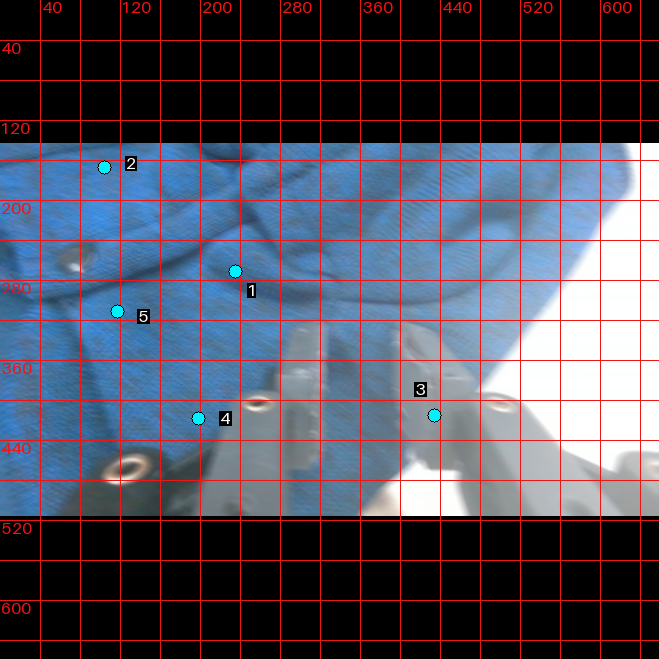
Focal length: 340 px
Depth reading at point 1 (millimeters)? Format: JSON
{"result_mm": 99}

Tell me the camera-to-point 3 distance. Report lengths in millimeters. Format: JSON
{"result_mm": 67}

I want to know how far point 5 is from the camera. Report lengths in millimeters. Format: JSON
{"result_mm": 96}

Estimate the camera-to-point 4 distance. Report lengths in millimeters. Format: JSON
{"result_mm": 88}

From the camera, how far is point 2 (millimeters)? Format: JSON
{"result_mm": 126}

